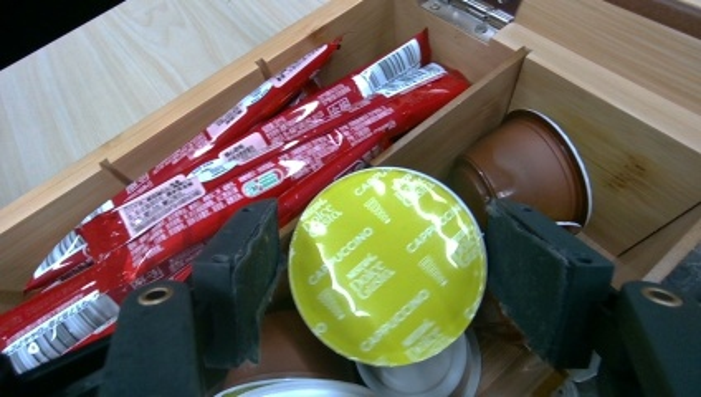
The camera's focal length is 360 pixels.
The estimated width of the round yellow-green foil-topped cappuccino capsule at pixel [387, 255] is 45 mm.
